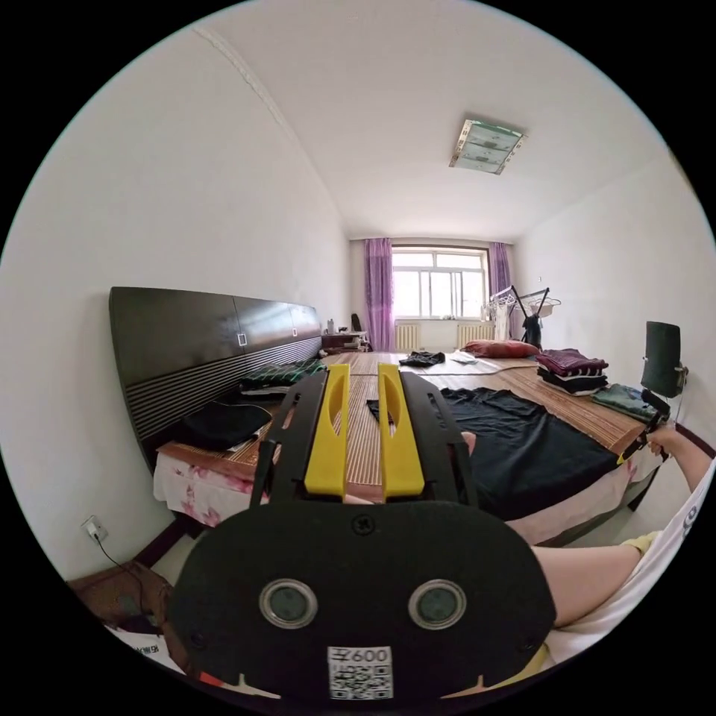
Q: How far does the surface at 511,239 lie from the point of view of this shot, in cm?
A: 467.5 cm
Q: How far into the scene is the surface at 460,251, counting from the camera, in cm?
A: 556.0 cm
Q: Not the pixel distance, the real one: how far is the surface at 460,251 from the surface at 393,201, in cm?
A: 286.3 cm
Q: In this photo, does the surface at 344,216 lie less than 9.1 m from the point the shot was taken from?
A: yes
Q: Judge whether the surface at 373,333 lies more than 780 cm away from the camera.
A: no
